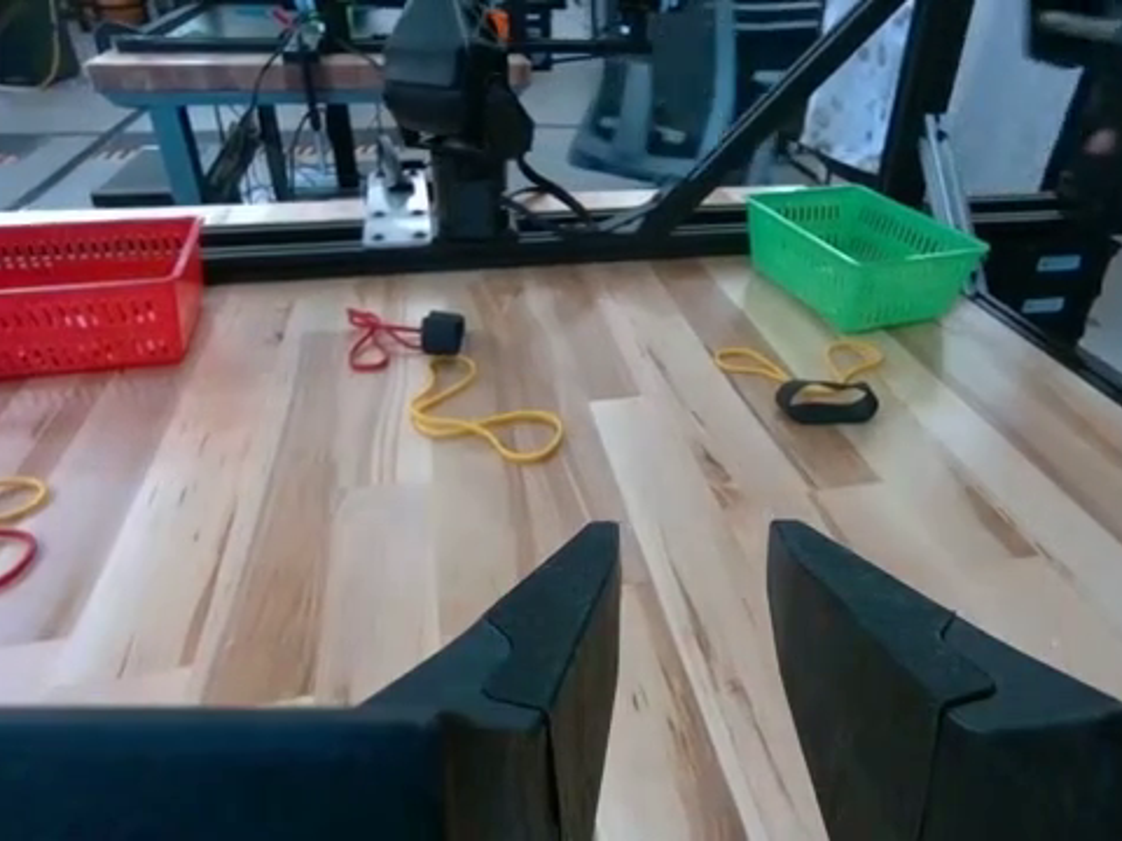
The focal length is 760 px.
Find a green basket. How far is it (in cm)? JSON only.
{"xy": [891, 269], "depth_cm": 48.8}
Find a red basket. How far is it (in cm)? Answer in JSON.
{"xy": [33, 300], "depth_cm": 40.0}
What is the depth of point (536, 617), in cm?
7.4
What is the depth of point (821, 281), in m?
0.52
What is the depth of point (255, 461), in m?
0.38
